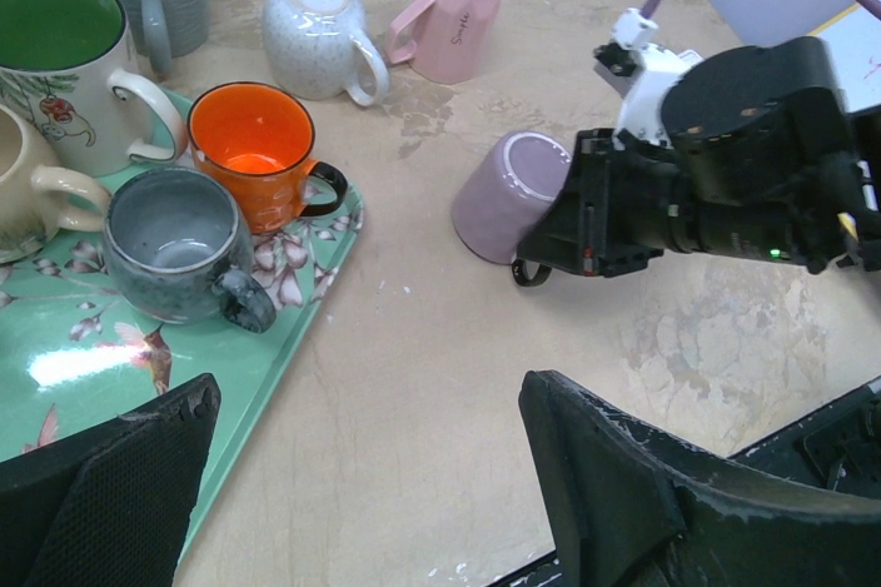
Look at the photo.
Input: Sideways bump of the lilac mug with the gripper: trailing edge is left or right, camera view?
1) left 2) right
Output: 1
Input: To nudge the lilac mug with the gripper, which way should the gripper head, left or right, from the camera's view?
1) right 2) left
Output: 1
